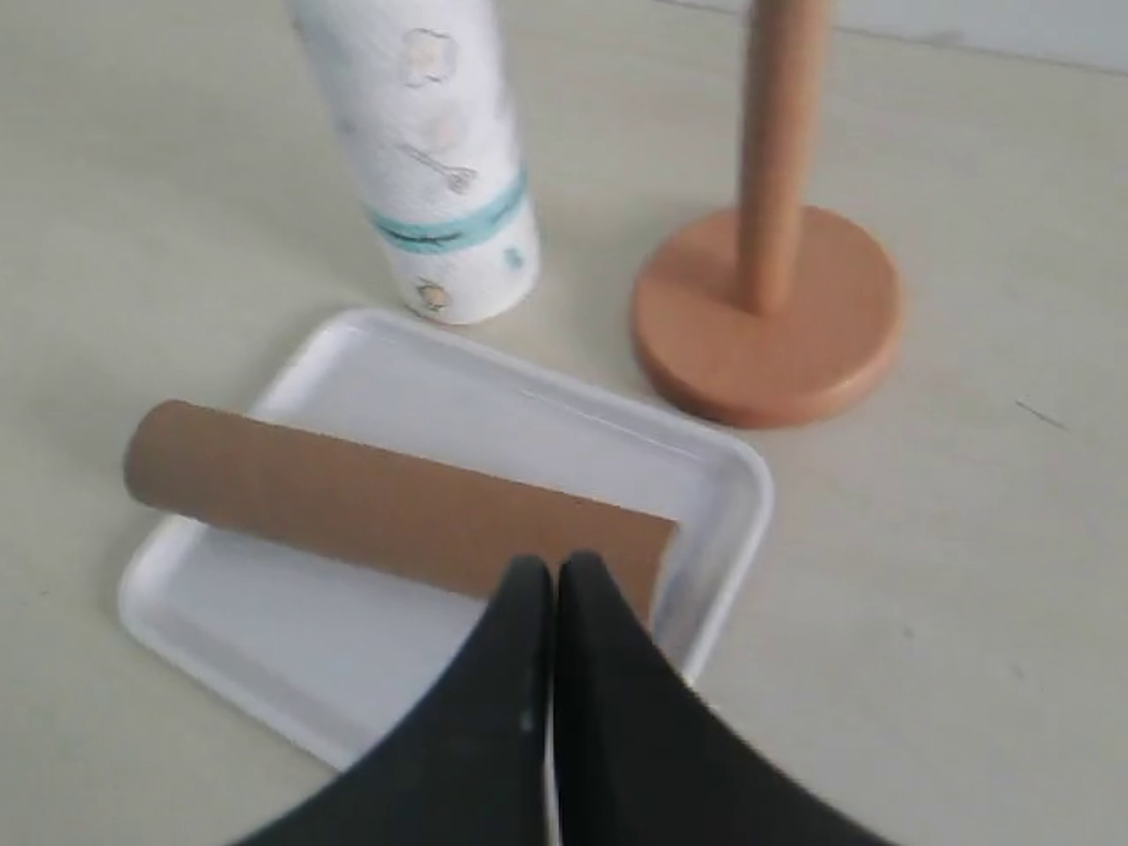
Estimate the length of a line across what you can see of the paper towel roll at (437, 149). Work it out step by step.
Real size ~ 7.7 cm
Edges: (349, 167), (516, 135)
Apparent size = sqrt((516 - 349)**2 + (167 - 135)**2) = 170 px
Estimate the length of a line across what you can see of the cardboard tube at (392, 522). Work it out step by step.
Real size ~ 4.7 cm
Edges: (381, 568), (408, 456)
Apparent size = sqrt((408 - 381)**2 + (568 - 456)**2) = 115 px
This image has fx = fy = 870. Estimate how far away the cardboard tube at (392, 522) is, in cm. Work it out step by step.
Distance from the camera = focal length * real size / apparent size = 870 * 4.7 / 115 = 35.6 cm
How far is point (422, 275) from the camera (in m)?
0.440
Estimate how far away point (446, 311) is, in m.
0.462
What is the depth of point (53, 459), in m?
0.471
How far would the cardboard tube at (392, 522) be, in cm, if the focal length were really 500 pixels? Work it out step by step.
Distance from the camera = focal length * real size / apparent size = 500 * 4.7 / 115 = 20.4 cm
